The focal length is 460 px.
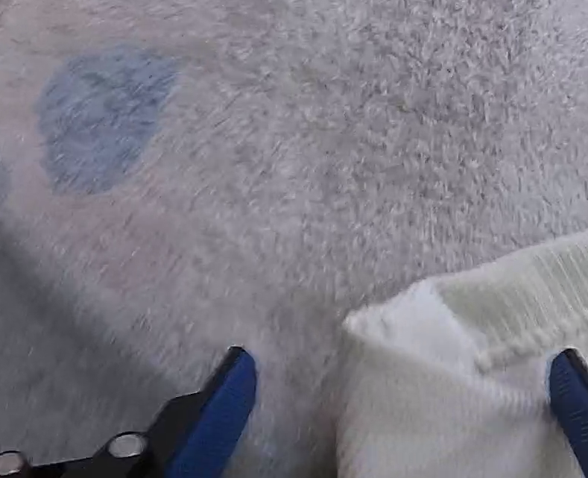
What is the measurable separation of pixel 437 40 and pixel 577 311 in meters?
0.09

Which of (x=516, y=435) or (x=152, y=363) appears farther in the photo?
(x=152, y=363)

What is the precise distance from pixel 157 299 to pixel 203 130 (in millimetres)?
53

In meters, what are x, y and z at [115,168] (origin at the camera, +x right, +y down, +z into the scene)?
(-0.060, -0.022, 0.143)

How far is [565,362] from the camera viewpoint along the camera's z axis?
92 millimetres

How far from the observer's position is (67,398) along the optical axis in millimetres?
139

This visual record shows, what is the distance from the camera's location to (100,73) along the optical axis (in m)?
0.15

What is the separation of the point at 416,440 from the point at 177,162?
0.345 ft

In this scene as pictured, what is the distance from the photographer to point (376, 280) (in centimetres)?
12.6

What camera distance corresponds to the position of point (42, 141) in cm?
14.9

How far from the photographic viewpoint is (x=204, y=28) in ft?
0.47

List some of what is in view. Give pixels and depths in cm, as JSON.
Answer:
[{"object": "white fleece blanket", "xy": [403, 15], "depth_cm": 13.1}]

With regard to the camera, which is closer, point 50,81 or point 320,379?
point 320,379

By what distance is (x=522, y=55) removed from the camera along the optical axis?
0.403 ft

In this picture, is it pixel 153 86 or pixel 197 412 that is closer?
pixel 197 412

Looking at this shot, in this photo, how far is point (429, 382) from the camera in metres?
0.10

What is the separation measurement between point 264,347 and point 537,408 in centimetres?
7.8

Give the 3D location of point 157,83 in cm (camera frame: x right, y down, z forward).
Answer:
(-4.8, -5.1, 14.3)
